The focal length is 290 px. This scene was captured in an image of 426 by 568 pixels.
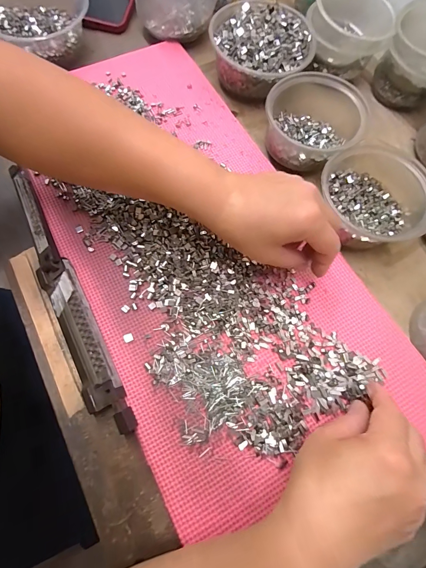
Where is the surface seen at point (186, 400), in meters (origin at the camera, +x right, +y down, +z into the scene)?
(-0.027, 0.105, 0.273)

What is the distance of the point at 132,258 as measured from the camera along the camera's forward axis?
0.992ft

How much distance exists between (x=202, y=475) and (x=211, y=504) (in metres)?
0.021

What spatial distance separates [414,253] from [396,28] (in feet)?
0.920

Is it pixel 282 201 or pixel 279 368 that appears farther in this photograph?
pixel 279 368

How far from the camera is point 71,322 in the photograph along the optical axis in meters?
0.271

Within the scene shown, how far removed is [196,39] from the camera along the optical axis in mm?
421

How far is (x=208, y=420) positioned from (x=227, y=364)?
2.02 inches

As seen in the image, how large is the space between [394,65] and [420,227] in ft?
0.782

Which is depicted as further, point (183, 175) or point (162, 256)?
point (162, 256)

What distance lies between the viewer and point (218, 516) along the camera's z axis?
252mm

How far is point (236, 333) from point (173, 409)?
92mm

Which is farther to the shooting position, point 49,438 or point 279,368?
point 49,438

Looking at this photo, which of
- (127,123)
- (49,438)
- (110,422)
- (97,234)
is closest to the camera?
(127,123)

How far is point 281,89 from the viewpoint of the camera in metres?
0.347

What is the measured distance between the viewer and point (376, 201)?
36.7 cm

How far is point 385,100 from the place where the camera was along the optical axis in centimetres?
42.9

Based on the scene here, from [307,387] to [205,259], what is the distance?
6.09 inches

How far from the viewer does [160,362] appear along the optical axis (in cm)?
27.7

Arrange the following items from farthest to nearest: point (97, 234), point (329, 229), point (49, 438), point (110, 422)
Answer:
point (49, 438)
point (97, 234)
point (110, 422)
point (329, 229)

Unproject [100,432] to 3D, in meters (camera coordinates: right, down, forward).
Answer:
(-0.106, 0.136, 0.267)

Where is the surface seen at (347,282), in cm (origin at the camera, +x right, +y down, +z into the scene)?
(13.9, -0.4, 33.6)

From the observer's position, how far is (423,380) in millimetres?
314
